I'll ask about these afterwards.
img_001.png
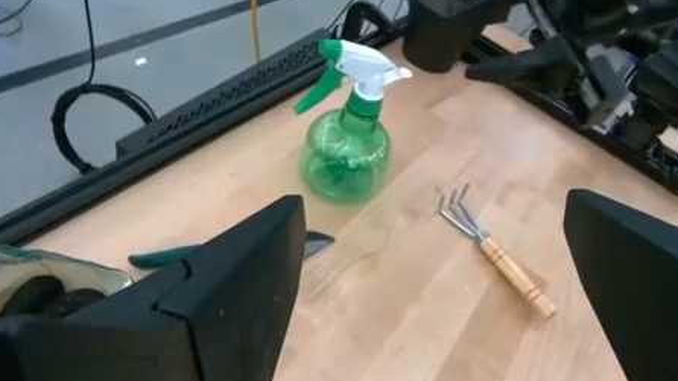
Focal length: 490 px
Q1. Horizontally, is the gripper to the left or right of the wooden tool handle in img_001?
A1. left

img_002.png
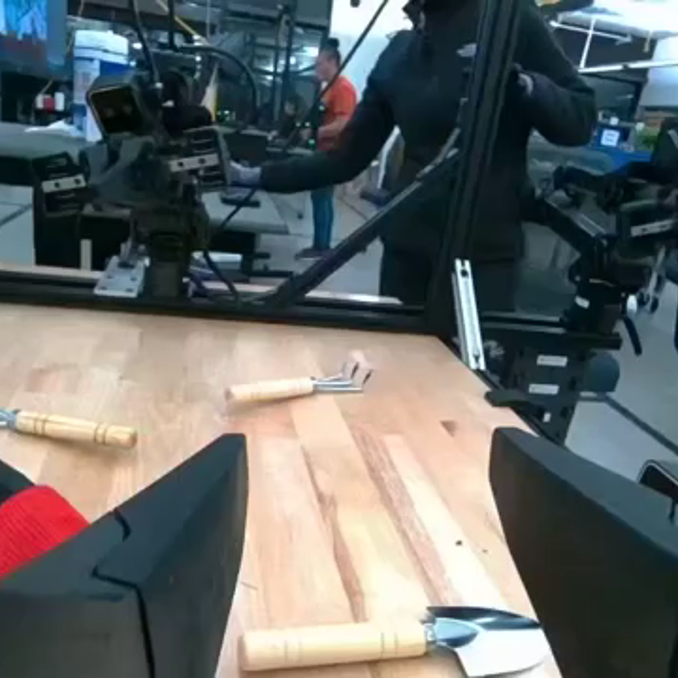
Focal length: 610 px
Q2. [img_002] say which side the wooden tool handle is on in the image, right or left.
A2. left

